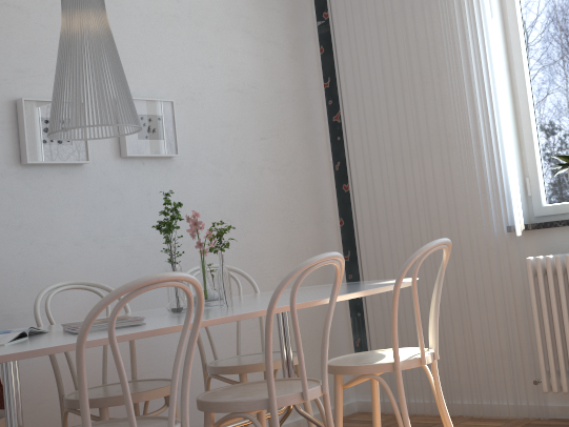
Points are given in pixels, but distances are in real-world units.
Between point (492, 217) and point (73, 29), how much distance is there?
2463 millimetres

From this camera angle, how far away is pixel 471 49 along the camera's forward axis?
4582mm

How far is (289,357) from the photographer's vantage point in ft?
11.5

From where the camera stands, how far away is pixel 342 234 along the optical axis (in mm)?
5324

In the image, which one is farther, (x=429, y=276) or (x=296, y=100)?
(x=296, y=100)

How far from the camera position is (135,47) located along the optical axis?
4.38 metres

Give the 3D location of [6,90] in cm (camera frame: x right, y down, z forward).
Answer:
(-114, -50, 386)

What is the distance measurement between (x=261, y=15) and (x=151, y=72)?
2.93 feet

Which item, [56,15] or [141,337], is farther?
[56,15]

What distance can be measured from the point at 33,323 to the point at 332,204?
2034 mm

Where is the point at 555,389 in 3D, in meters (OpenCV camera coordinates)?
(1.23, 0.80, 4.23)

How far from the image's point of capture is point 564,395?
4438mm

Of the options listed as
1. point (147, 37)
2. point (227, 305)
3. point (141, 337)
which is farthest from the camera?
point (147, 37)

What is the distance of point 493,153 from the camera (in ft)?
15.0

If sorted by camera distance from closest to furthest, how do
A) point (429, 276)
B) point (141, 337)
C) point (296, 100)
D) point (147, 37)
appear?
point (141, 337) < point (147, 37) < point (429, 276) < point (296, 100)

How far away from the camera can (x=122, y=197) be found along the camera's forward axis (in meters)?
4.24

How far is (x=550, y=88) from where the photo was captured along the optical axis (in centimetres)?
467

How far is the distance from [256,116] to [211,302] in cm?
181

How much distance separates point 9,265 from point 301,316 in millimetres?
1751

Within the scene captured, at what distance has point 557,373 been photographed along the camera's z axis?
4.25 metres

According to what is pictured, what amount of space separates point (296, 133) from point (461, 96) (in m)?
0.99

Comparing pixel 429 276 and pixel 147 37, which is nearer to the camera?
pixel 147 37

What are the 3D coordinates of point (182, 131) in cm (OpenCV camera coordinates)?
(-49, -40, 454)
